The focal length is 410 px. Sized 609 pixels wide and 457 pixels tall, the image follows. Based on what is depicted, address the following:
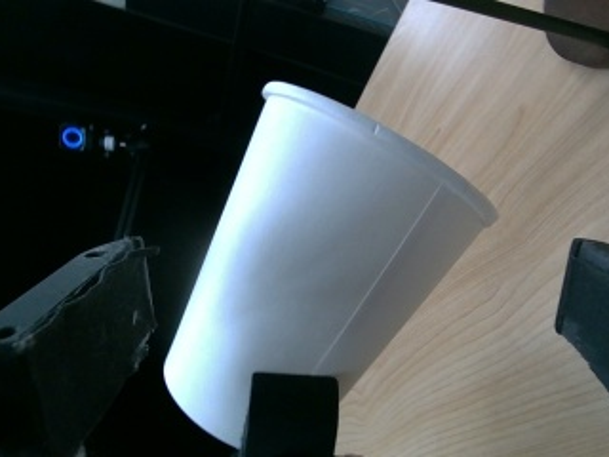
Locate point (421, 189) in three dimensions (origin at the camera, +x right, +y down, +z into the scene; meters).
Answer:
(0.023, -0.008, 0.081)

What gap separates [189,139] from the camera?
142.4 centimetres

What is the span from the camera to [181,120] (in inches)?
56.18

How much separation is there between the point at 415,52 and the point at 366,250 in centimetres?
38.7

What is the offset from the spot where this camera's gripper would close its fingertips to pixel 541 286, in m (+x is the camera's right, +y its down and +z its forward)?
(0.119, 0.024, 0.112)

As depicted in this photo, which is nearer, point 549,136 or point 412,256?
point 412,256

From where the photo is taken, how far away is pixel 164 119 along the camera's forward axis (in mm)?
1408

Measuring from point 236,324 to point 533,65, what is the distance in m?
0.26

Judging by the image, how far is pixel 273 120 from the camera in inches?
3.63

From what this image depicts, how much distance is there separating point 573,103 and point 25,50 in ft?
4.85

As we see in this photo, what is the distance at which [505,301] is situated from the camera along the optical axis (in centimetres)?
24.8

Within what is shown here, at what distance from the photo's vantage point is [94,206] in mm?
1456

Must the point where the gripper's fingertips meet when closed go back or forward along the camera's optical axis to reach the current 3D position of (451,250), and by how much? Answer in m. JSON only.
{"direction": "back", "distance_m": 0.019}

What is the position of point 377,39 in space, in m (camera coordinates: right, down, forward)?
(0.250, -0.644, 1.395)

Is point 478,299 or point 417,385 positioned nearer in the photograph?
point 478,299

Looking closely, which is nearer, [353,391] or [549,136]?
[549,136]

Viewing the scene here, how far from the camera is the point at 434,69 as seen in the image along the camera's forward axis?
37.1 centimetres

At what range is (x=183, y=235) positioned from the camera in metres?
1.47

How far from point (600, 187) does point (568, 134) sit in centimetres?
3.9

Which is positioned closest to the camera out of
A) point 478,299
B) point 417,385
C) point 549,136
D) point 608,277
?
point 608,277

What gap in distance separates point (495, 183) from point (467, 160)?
0.128 ft

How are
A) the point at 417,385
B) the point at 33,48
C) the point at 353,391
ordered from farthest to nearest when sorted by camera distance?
the point at 33,48 > the point at 353,391 > the point at 417,385

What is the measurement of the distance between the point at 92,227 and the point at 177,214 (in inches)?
12.03

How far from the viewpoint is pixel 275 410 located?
3.38 inches

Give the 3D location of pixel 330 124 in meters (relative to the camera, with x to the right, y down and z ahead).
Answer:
(0.005, -0.021, 0.082)

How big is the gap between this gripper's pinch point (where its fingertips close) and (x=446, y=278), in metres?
0.22

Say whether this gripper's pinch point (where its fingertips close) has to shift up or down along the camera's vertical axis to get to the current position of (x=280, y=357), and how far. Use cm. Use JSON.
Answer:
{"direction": "down", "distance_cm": 2.0}
